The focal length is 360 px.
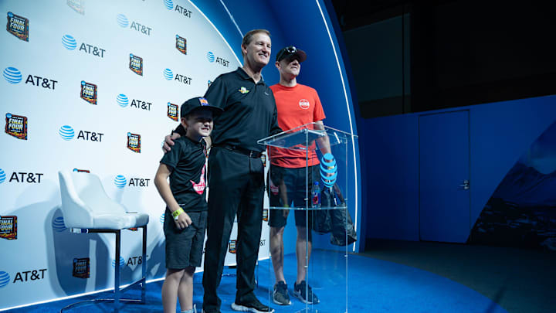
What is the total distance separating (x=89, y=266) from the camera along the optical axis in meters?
2.94

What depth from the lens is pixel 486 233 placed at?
20.5 feet

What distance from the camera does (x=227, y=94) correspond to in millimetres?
2285

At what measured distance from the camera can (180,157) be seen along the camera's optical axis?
2031mm

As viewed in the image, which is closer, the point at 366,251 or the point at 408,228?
the point at 366,251

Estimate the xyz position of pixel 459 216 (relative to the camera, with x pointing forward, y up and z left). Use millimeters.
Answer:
(6461, -1056, -3229)

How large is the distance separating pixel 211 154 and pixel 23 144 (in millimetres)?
1457

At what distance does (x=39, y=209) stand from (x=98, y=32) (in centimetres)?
152

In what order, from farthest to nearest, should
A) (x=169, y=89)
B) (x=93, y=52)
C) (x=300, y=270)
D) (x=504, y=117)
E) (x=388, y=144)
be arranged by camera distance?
(x=388, y=144) → (x=504, y=117) → (x=169, y=89) → (x=93, y=52) → (x=300, y=270)

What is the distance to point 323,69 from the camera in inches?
183

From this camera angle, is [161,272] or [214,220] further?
[161,272]

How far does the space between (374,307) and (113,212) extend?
6.57 feet

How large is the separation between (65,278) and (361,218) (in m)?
3.55

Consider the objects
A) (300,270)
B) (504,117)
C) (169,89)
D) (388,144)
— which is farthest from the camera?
(388,144)

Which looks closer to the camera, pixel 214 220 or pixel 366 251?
pixel 214 220

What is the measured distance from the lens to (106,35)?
3.16 m

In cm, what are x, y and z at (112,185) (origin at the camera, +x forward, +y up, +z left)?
(310, -24, 141)

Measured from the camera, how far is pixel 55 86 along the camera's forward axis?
280 centimetres

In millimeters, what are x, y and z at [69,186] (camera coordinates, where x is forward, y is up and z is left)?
(2447, -203, 1405)

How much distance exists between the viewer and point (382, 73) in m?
8.26

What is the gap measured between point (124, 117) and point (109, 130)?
0.20 meters

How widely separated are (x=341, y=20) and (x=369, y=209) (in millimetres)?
4480

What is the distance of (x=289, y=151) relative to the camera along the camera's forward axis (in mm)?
2182
